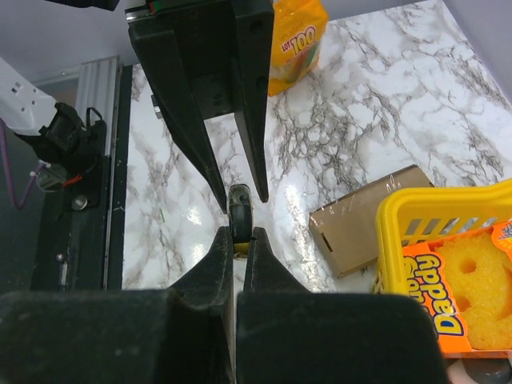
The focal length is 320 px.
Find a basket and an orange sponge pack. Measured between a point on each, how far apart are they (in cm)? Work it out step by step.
Basket: pixel (414, 215), depth ≈ 26.7 cm
Orange sponge pack: pixel (459, 274), depth ≈ 28.3 cm
Difference across the image ≈ 7.4 cm
Depth difference = 28.3 − 26.7 = 1.6 cm
Distance = √(difference across the image² + depth difference²) = √(7.4² + 1.6²) = 7.6 cm
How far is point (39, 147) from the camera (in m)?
0.501
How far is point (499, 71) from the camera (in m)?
0.568
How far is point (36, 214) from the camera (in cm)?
58.5
